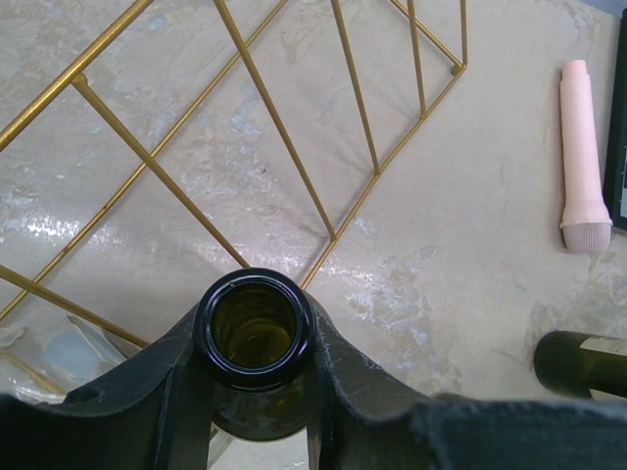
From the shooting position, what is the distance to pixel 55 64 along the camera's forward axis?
356mm

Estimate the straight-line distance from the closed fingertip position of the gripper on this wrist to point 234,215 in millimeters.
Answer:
263

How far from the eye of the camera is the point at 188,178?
38.8 centimetres

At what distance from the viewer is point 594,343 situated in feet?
1.471

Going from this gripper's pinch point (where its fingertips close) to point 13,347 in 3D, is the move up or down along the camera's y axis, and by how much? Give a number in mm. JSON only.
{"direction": "down", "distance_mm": 25}

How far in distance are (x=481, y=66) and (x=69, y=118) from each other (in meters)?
0.456

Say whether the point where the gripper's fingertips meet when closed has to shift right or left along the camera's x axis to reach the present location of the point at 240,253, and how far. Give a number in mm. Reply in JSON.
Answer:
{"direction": "left", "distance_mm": 51}

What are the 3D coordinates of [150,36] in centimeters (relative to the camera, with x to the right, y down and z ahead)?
(-15.5, -18.8, 38.7)

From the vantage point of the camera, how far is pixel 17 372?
17.5 centimetres

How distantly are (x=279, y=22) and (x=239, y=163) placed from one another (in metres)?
0.157

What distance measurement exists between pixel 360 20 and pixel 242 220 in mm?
259

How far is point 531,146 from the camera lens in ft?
1.734

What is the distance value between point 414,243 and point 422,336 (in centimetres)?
9.9

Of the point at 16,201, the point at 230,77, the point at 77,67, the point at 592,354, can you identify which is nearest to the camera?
the point at 77,67

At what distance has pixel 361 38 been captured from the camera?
46.3 centimetres

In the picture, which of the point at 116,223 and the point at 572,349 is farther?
the point at 572,349

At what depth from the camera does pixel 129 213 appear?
1.206ft

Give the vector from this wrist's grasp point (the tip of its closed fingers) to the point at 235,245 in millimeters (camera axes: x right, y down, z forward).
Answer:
(-56, -16, 249)

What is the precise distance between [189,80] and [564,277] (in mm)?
484

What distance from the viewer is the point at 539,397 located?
0.499 meters

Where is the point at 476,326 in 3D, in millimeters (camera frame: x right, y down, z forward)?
(179, 102, 478)

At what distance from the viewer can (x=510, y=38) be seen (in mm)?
535

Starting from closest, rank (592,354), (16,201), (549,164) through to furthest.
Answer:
1. (16,201)
2. (592,354)
3. (549,164)

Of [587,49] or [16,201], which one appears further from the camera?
[587,49]

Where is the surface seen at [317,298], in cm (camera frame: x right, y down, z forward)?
(0.3, 6.3, 42.0)

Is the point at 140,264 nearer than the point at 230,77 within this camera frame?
Yes

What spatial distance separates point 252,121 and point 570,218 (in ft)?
1.245
